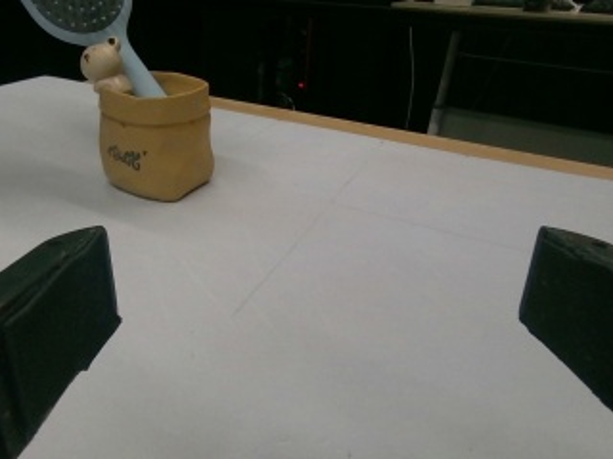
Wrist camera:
Query: If I'm looking through this camera, how far away is the pot @ (156, 134)? Tell me briefly.
Result: 272 mm, roughly.
Query: Taking point (311, 186) as the reference, how far behind it is point (18, 138) in depth? Tell me briefly.
Result: Looks like 53 mm.
Query: Is point (196, 142) nearer to the camera than point (238, 406), or the other way round? Tell me briefly.
Result: Point (238, 406), I think.
Query: What's the 3D distance point (364, 39) to the pot @ (156, 134)? Tell me briefly.
Result: They're about 1541 mm apart.
